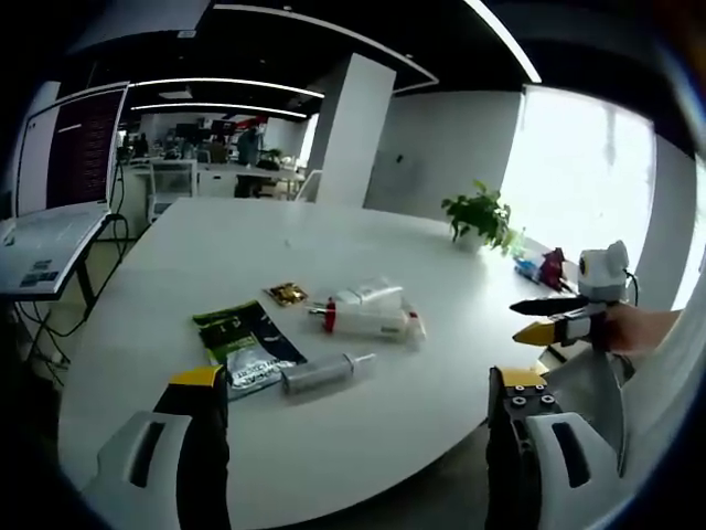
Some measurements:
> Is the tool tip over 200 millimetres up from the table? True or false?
False.
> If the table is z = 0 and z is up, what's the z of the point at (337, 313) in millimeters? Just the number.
37
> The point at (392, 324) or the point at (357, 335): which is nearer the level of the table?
point at (357, 335)
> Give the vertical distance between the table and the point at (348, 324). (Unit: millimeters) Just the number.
22
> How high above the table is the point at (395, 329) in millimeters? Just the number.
21
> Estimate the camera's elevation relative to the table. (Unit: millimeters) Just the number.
244
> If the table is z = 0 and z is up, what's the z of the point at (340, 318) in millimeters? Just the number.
29
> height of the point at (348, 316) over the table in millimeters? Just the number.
34
